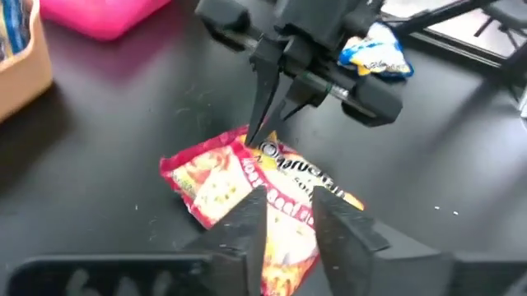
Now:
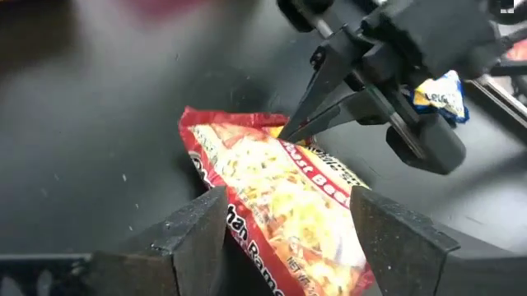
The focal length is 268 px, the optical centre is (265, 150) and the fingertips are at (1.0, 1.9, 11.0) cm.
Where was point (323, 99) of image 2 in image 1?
[271, 97]
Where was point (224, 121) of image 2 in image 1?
[196, 154]
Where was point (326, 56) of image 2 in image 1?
[256, 63]
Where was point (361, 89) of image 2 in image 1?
[295, 78]
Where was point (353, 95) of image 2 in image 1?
[290, 86]
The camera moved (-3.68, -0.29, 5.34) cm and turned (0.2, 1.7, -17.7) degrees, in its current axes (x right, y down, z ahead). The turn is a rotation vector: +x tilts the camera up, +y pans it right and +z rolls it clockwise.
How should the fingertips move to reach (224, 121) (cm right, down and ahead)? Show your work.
Match in image 1: (196, 154)
Lens distortion: small
Corrected for the turn = (196, 154) rotated by (-0.2, -1.7, 17.7) degrees = (190, 132)
Disparity in x = 190 − 224 = -34 px
Pixels from centre = 190 − 265 = -75 px
Depth = (focal length × move right − pixels from centre × move ahead) ÷ disparity = (268 × (-3.68) − (-75) × 5.34) ÷ (-34) = (-986.24 − (-400.5)) ÷ (-34) = -585.74 ÷ (-34) = 17.2 cm
Right of the camera = (x − centre x) × depth ÷ focal length = (224 − 265) × 17.2 ÷ 268 = -2.6 cm
Down from the camera = (y − centre y) × depth ÷ focal length = (121 − 150) × 17.2 ÷ 268 = -1.9 cm
Offset = (right, down, depth) − fingertips = (-2.6, -1.9, 17.2) − (1.0, 1.9, 11.0) = (-3.6, -3.8, 6.2) cm
Between the fingers? no
